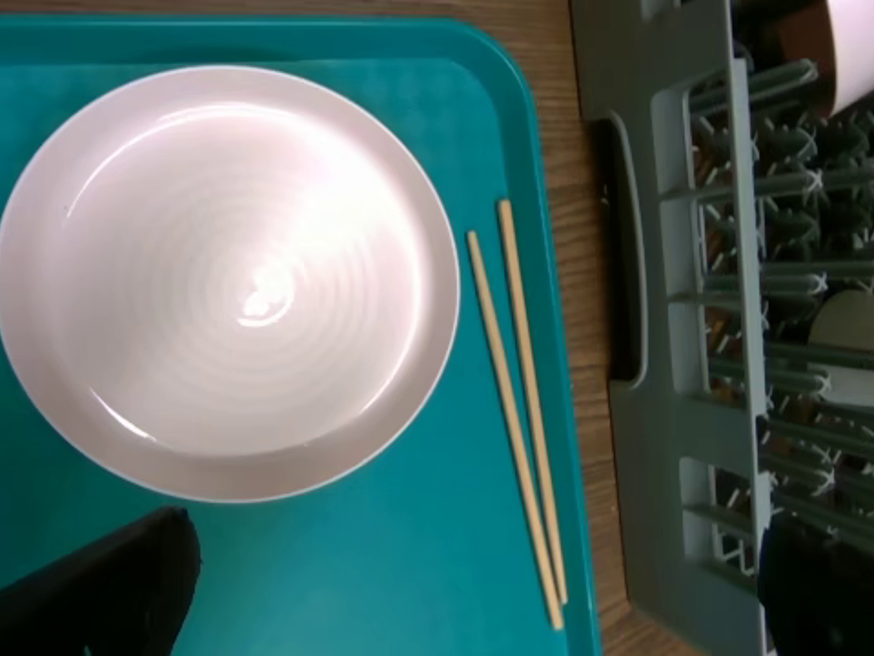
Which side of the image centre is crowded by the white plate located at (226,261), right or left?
left
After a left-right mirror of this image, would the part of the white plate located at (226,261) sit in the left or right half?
right
